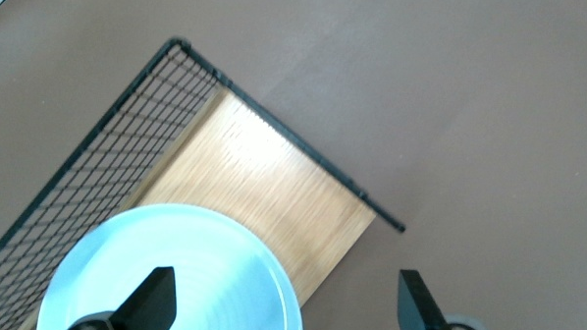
1. i need the depth for the plate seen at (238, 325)
A. 27.8 cm
B. 288.0 cm
C. 60.6 cm
D. 132.1 cm
A.
2. Is the plate right of the gripper or left of it?
A. left
B. right
A.
